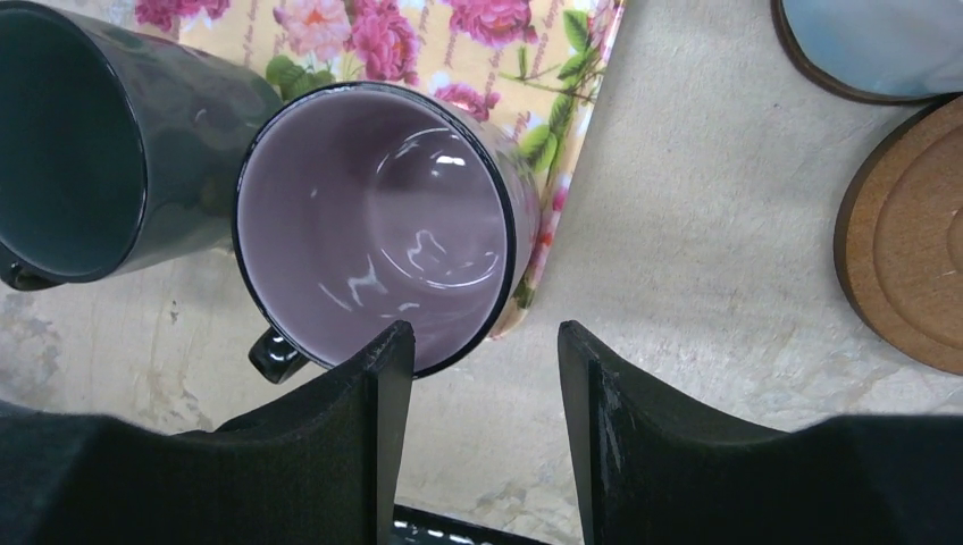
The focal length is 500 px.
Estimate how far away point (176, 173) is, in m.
0.167
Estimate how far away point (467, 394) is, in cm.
25.0
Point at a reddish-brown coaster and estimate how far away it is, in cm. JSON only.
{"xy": [901, 221], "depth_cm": 17.8}
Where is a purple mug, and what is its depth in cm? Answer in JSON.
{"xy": [386, 204], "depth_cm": 21.3}
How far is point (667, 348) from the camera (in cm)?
22.0
